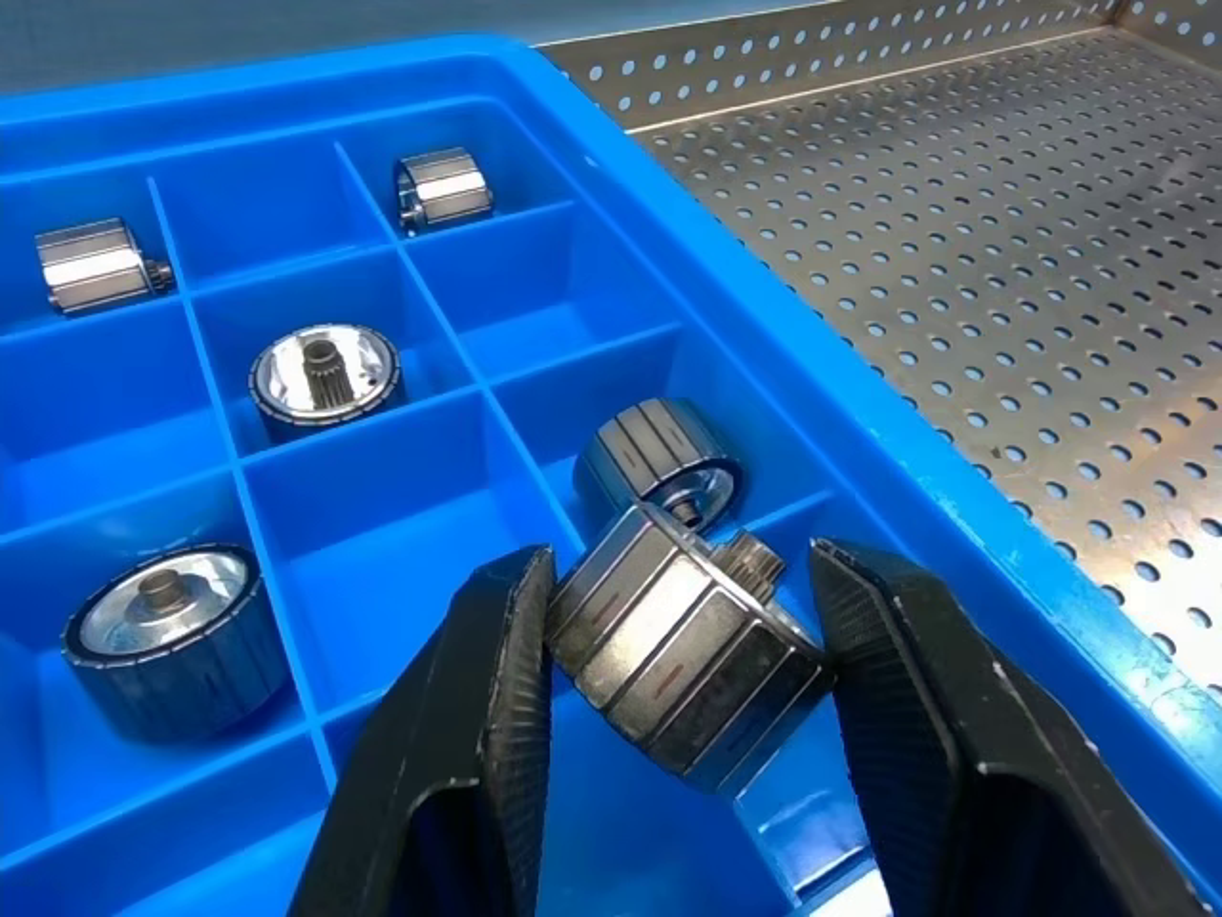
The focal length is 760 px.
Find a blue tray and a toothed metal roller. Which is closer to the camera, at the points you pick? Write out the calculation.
Blue tray: pixel (210, 195), depth ≈ 19.3 cm
Toothed metal roller: pixel (659, 453), depth ≈ 15.4 cm
Depths: 15.4 < 19.3
Closer to the camera: toothed metal roller
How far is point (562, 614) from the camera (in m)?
0.099
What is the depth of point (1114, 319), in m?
0.316
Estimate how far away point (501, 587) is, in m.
0.088
